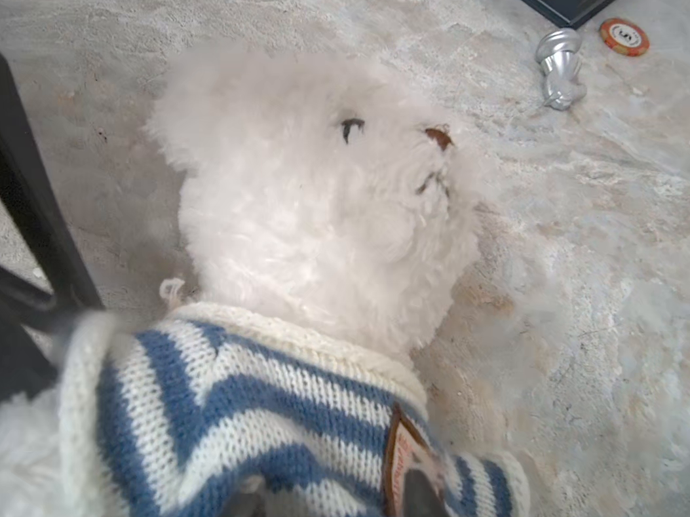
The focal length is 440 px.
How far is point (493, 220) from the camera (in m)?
0.268
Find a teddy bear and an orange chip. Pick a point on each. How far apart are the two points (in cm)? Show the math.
Teddy bear: pixel (315, 203), depth ≈ 14.4 cm
Orange chip: pixel (625, 37), depth ≈ 36.0 cm
Offset across the image ≈ 28.8 cm
Depth offset = 36.0 − 14.4 = 21.6 cm
Distance = √(offset across the image² + depth offset²) = √(28.8² + 21.6²) = 36.0 cm
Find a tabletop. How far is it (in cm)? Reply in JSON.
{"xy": [671, 332], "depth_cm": 24.7}
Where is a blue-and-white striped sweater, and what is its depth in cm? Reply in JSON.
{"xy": [207, 421], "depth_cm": 9.9}
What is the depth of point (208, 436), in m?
0.096
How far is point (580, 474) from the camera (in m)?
0.208
